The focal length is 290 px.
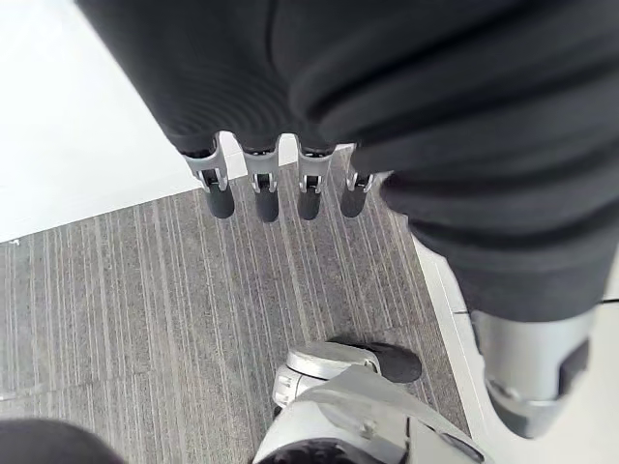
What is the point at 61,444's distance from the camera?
96 millimetres

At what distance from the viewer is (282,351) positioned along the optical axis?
0.629 metres

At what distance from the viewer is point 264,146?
11.3cm

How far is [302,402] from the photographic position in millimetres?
153

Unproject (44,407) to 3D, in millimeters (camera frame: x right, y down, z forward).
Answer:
(-613, 373, 647)

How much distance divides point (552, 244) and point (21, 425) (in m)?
0.185

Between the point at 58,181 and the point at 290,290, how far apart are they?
53.3cm

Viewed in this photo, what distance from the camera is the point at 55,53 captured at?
0.338 m

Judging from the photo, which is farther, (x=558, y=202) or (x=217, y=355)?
(x=217, y=355)

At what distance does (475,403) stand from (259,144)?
0.584 meters

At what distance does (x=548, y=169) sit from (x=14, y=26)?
0.482 metres

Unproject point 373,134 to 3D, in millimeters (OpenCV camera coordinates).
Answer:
(13, -26, 71)

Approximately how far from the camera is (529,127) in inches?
2.08

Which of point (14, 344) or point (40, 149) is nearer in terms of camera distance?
point (40, 149)

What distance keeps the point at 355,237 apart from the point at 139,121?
1.503 feet

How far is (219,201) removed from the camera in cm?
17.3

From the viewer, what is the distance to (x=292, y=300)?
65.1cm

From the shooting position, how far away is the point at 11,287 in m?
0.700

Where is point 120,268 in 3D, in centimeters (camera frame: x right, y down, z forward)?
(-46.5, 6.4, 68.9)

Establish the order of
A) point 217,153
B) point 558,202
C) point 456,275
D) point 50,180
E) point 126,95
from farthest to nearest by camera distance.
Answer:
1. point 50,180
2. point 126,95
3. point 217,153
4. point 456,275
5. point 558,202

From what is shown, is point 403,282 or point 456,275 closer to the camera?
point 456,275

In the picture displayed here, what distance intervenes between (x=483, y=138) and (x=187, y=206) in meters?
0.739

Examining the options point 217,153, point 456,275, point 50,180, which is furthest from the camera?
point 50,180
